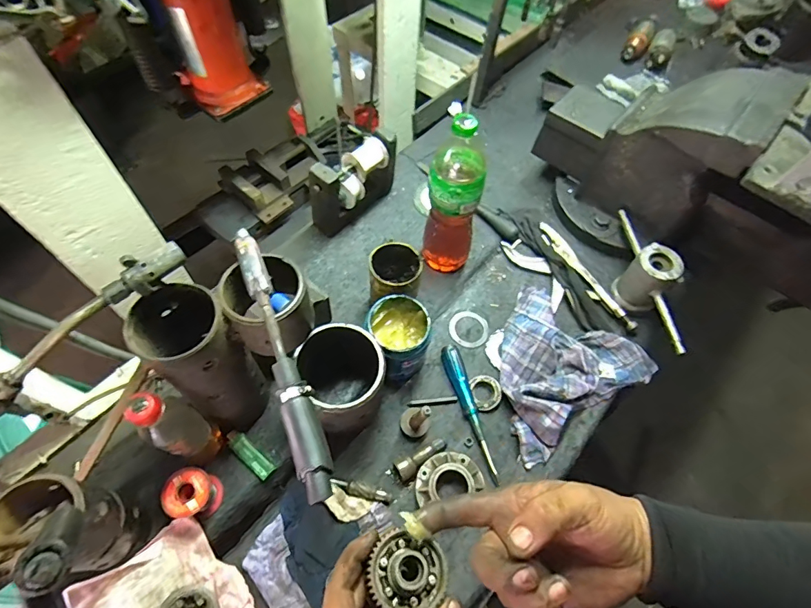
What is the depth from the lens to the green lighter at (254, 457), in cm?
57.9
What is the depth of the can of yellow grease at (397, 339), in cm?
62.3
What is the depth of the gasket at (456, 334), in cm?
70.7
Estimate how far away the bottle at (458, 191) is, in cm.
64.3
